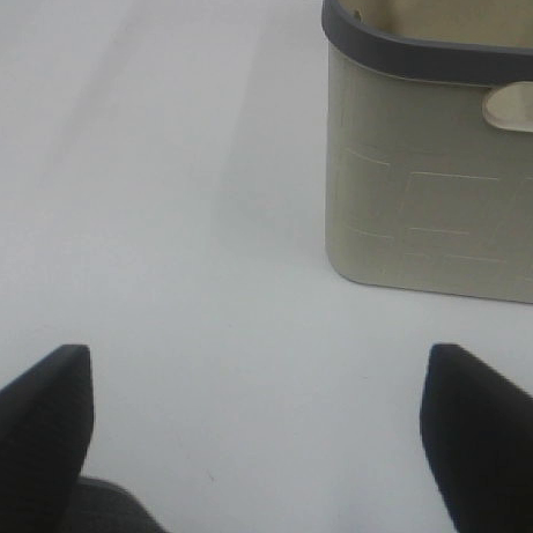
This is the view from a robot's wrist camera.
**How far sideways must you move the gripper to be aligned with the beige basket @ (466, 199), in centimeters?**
12.5 cm right

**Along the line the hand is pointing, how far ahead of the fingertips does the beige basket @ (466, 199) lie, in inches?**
about 8.5 in

